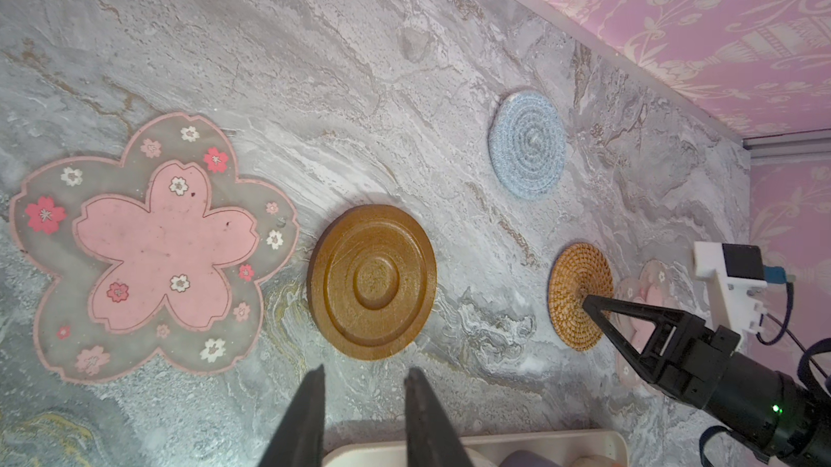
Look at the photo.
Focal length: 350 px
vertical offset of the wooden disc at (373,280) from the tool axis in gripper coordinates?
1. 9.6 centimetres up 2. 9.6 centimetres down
2
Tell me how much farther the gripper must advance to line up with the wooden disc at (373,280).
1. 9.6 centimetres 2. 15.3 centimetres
2
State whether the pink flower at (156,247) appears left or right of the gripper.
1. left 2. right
1
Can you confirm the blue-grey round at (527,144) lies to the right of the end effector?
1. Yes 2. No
1
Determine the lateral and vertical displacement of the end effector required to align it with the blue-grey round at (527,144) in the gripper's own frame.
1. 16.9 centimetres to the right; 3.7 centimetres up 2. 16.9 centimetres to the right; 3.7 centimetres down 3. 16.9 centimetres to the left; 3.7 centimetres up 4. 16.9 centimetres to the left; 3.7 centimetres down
2
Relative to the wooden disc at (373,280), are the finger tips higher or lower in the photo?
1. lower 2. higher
1
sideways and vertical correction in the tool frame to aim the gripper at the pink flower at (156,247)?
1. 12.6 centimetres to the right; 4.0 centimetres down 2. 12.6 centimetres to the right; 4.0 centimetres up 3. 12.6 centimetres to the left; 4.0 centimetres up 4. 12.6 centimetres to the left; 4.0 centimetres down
4
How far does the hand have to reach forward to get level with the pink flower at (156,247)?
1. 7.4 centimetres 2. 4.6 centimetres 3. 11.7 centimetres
3
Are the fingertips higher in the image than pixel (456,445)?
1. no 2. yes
2
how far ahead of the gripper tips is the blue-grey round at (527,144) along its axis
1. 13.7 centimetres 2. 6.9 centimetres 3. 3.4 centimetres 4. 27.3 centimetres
4
